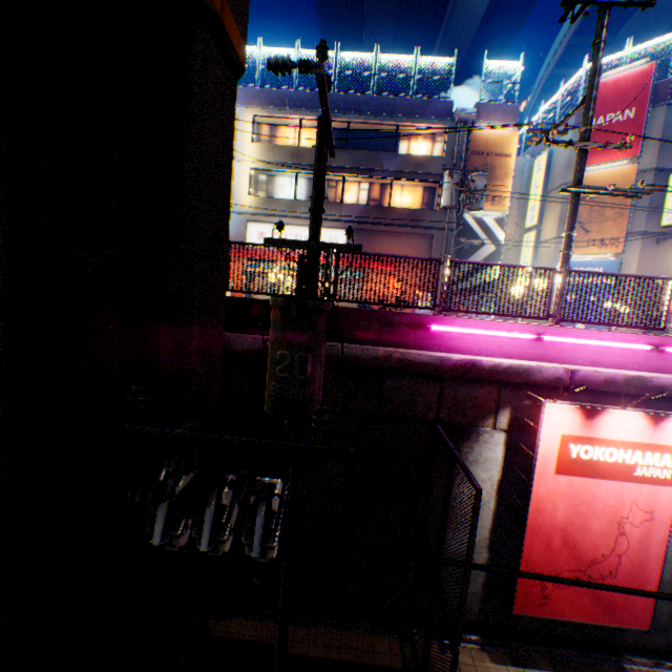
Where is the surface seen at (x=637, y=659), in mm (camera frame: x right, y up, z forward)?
(6496, -6971, 7230)

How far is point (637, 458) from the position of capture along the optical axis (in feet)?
20.5

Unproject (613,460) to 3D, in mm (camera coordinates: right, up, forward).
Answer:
(5189, -2325, 6277)

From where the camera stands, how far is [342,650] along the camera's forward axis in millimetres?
6992

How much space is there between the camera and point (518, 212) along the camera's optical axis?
22562mm

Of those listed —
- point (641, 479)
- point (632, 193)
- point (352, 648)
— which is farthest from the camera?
point (632, 193)

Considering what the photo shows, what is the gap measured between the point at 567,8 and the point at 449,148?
11.0 metres

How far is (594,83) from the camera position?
742cm

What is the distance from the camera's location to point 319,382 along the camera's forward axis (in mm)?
4656

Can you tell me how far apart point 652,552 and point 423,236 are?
16.9 metres

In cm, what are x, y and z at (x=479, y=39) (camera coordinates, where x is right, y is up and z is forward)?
(1318, 2728, 3091)

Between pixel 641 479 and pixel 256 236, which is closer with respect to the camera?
pixel 641 479

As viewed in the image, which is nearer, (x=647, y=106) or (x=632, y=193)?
(x=632, y=193)

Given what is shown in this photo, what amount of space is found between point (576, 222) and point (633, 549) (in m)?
17.5

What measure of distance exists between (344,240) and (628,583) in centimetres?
1803

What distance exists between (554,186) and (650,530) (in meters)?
19.6

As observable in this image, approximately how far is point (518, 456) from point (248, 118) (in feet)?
70.9

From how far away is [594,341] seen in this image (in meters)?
6.83

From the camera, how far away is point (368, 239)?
20.2 m

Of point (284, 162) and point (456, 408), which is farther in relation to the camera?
point (284, 162)

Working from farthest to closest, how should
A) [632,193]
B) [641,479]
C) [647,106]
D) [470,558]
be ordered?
[647,106] → [632,193] → [641,479] → [470,558]

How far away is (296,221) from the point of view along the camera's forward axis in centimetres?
2003

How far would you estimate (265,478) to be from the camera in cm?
219
